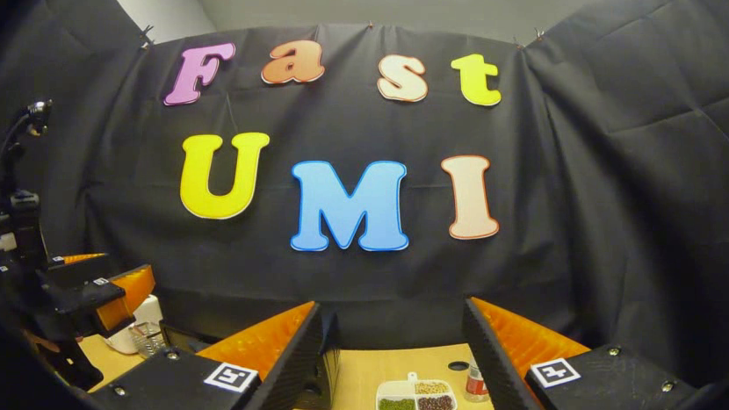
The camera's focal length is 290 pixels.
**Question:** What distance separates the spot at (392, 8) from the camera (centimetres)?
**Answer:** Around 188.3 cm.

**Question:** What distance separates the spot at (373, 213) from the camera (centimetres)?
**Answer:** Around 82.9 cm.

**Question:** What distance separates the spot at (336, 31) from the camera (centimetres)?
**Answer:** Around 96.3 cm.

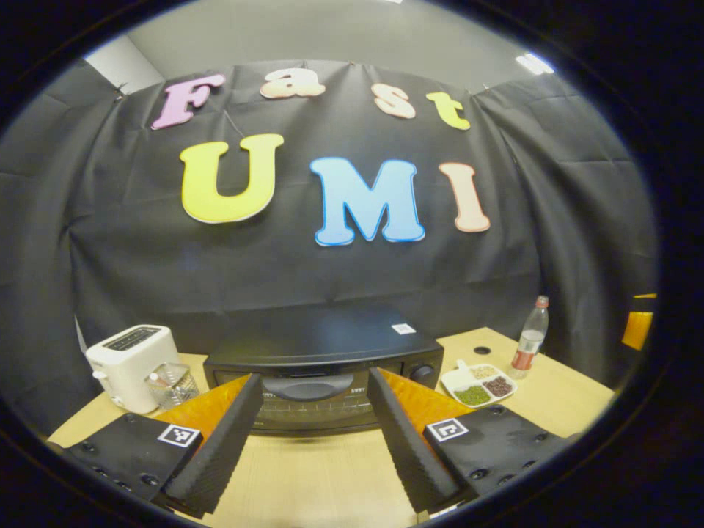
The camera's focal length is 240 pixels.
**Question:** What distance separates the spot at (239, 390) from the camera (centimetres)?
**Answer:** Around 11.0 cm.

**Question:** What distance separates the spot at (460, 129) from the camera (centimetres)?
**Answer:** Around 87.0 cm.

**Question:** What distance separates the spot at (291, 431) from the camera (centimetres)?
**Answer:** Around 29.2 cm.

